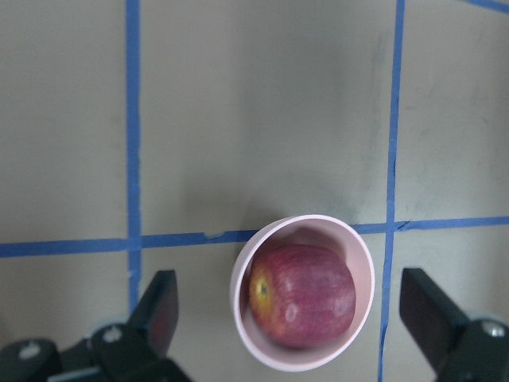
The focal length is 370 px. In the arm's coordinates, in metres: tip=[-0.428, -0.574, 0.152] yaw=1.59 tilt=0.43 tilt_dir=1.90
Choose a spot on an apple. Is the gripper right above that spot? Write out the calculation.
Apple: at (301, 282)
Going straight down, the gripper lands at: (205, 225)
Error right in the picture ≈ 0.053 m
Error up in the picture ≈ -0.036 m
Picture right, in the arm's axes = (cos(yaw), sin(yaw)) = (cos(1.59), sin(1.59)) = (-0.019, 1.000)
Picture up, in the arm's axes = (-sin(yaw), cos(yaw)) = (-1.000, -0.019)
Move = error right · picture right + error up · picture up = 0.053 · (-0.019, 1.000) + (-0.036) · (-1.000, -0.019) = (0.035, 0.054) m
New position = tip + move = (-0.428, -0.574) + (0.035, 0.054) = (-0.393, -0.520) m
Length of the move = √(0.035² + 0.054²) = 0.064 m
Lined up (within 0.02 m)? 0.064 ≥ 0.02, so no
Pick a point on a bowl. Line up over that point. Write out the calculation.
Bowl: at (315, 230)
Going straight down, the gripper lands at: (205, 225)
Error right in the picture ≈ 0.086 m
Error up in the picture ≈ -0.008 m
Picture right, in the arm's axes = (cos(yaw), sin(yaw)) = (cos(1.59), sin(1.59)) = (-0.019, 1.000)
Picture up, in the arm's axes = (-sin(yaw), cos(yaw)) = (-1.000, -0.019)
Move = error right · picture right + error up · picture up = 0.086 · (-0.019, 1.000) + (-0.008) · (-1.000, -0.019) = (0.006, 0.086) m
New position = tip + move = (-0.428, -0.574) + (0.006, 0.086) = (-0.422, -0.488) m
Length of the move = √(0.006² + 0.086²) = 0.086 m
Lined up already (within 0.02 m)? 0.086 ≥ 0.02, so no
